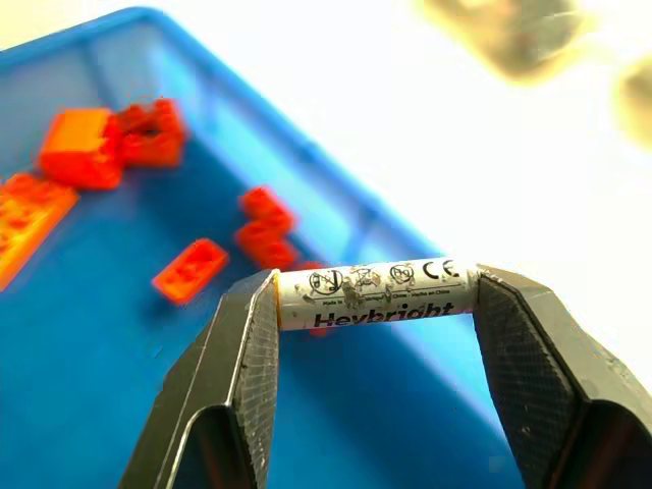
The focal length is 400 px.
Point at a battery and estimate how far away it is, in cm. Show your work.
Pixel: (418, 289)
Edges: (278, 302), (476, 284)
Size in pixels = sqrt((476 - 278)^2 + (302 - 284)^2) = 199 px
True size ≈ 4.7 cm
Depth = focal length * true size / size in pixels = 400 * 4.7 / 199 = 9.4 cm
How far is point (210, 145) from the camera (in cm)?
22.3
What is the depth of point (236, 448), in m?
0.062
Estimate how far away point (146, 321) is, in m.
0.176
